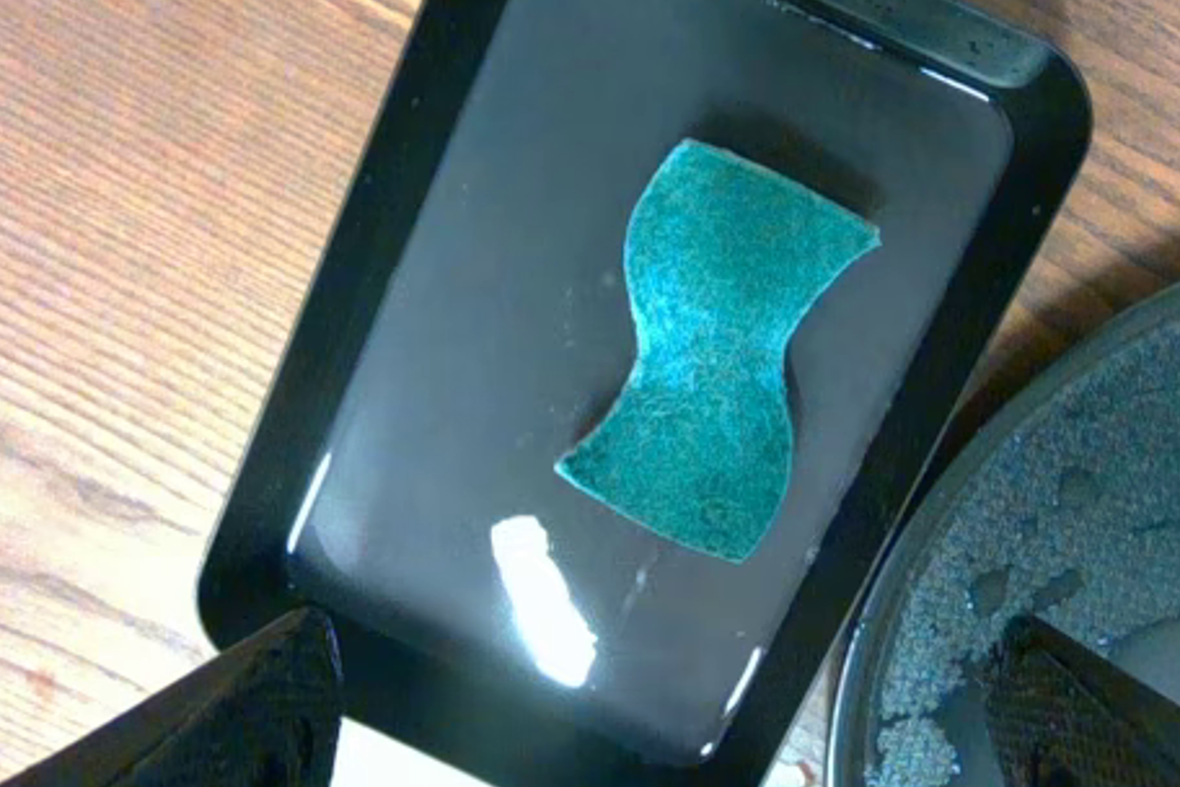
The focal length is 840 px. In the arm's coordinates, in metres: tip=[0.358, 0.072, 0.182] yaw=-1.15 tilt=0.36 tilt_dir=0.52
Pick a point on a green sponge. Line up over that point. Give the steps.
Green sponge: pixel (741, 247)
Going straight down, the gripper lands at: (681, 422)
Gap right in the picture ≈ 0.017 m
Gap up in the picture ≈ 0.053 m
Picture right, in the arm's axes = (cos(yaw), sin(yaw)) = (cos(-1.15), sin(-1.15)) = (0.408, -0.913)
Picture up, in the arm's axes = (-sin(yaw), cos(yaw)) = (0.913, 0.408)
Move = gap right × picture right + gap up × picture up = 0.017 × (0.408, -0.913) + 0.053 × (0.913, 0.408) = (0.055, 0.006) m
Target = tip + move = (0.358, 0.072) + (0.055, 0.006) = (0.413, 0.078) m
Distance to move = √(0.055² + 0.006²) = 0.055 m
Lined up before moving (within 0.02 m)? 0.055 ≥ 0.02, so no
